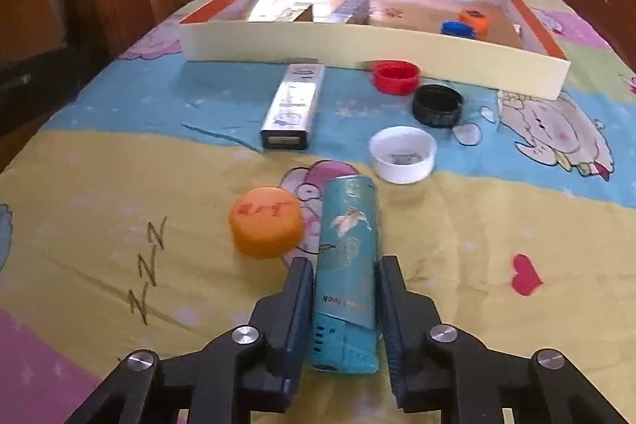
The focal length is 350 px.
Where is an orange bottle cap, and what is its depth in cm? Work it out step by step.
Location: (264, 219)
Edge pixels: (232, 233), (301, 212)
Size in pixels = sqrt((301 - 232)^2 + (233 - 212)^2) = 72 px
Physical size: about 2.9 cm
Distance = focal length * physical size / size in pixels = 350 * 2.9 / 72 = 14.1 cm
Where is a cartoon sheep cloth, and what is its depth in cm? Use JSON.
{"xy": [557, 133], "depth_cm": 19.4}
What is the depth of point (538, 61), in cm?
20.5
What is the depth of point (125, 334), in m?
0.10
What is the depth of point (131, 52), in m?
0.28
